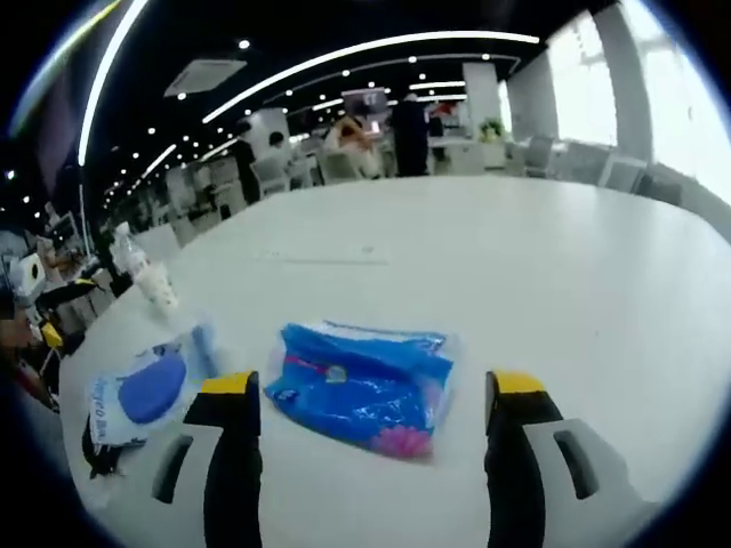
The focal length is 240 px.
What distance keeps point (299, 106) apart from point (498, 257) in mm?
5711

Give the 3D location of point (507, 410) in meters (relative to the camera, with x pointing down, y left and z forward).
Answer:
(0.050, -0.049, 0.066)

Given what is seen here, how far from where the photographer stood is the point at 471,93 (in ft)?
12.19

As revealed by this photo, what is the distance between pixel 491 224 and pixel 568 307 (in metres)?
0.23

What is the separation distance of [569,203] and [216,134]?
19.169 feet

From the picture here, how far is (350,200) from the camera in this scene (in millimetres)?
669

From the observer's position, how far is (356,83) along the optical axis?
419.6 centimetres

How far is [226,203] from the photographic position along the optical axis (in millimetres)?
4198

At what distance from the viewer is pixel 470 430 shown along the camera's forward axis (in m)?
0.12

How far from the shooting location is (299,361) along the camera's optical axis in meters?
0.17

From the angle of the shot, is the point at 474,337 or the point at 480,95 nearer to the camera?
the point at 474,337

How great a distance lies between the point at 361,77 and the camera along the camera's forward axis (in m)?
4.07

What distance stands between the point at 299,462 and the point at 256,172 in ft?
10.10

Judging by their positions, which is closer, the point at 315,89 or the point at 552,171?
the point at 552,171

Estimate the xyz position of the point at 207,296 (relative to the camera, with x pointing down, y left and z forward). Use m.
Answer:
(0.043, 0.269, 0.334)

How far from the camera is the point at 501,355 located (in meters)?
0.17

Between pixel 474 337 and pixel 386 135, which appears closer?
pixel 474 337

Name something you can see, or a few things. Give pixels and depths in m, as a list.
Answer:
- table [514,263]: 0.273 m
- blue tissue pack [363,385]: 0.151 m
